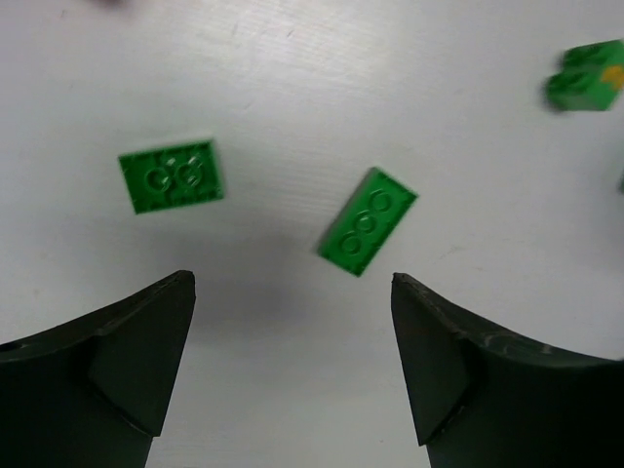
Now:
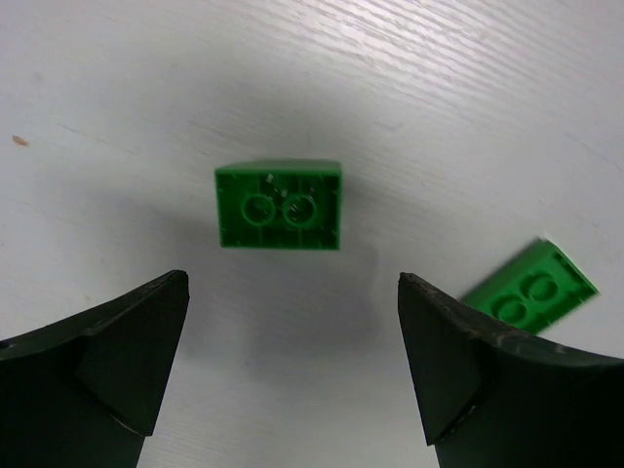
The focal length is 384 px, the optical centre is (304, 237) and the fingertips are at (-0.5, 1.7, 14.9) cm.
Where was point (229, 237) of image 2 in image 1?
[140, 205]
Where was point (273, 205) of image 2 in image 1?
[168, 174]
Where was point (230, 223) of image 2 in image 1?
[138, 195]
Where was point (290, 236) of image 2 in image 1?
[186, 196]
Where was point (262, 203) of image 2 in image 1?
[160, 175]
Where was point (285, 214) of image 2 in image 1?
[178, 180]
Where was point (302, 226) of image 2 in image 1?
[193, 186]
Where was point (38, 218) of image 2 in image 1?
out of view
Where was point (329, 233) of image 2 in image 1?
[213, 188]
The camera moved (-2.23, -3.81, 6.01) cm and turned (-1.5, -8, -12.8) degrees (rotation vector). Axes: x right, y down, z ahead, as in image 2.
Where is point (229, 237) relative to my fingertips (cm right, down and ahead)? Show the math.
Same point in image 1: (140, 205)
Lens distortion: small
Without the rotation = (140, 205) rotated by (1.5, 8, 12.8) degrees = (211, 168)
Parallax in y = 168 - 237 = -69 px
Pixels from centre = 168 - 237 = -69 px
Depth = (focal length * move down - pixels from centre * move ahead) / parallax = (384 * (-3.81) - (-69) * 6.01) / (-69) = (-1463.04 - (-414.69)) / (-69) = -1048.35 / (-69) = 15.2 cm
Right of the camera = (x - centre x) * depth / focal length = (229 - 304) * 15.2 / 384 = -3.0 cm
Down from the camera = (y - centre y) * depth / focal length = (237 - 237) * 15.2 / 384 = 0.0 cm
Offset = (right, down, depth) - fingertips = (-3.0, 0.0, 15.2) - (-0.5, 1.7, 14.9) = (-2.5, -1.7, 0.3) cm
If I closed now, would that point be between the fingertips? maybe
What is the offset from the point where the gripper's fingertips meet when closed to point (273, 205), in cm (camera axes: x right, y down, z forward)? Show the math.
Same point in image 1: (168, 174)
Lens distortion: small
Without the rotation = (168, 174) rotated by (1.5, 8, 12.8) degrees = (243, 144)
Parallax in y = 144 - 205 = -61 px
Pixels from centre = 144 - 237 = -93 px
Depth = (focal length * move down - pixels from centre * move ahead) / parallax = (384 * (-3.81) - (-93) * 6.01) / (-61) = (-1463.04 - (-558.93)) / (-61) = -904.11 / (-61) = 14.8 cm
Right of the camera = (x - centre x) * depth / focal length = (273 - 304) * 14.8 / 384 = -1.2 cm
Down from the camera = (y - centre y) * depth / focal length = (205 - 237) * 14.8 / 384 = -1.2 cm
Offset = (right, down, depth) - fingertips = (-1.2, -1.2, 14.8) - (-0.5, 1.7, 14.9) = (-0.7, -2.9, -0.1) cm
If I closed now, would that point be between the fingertips? no
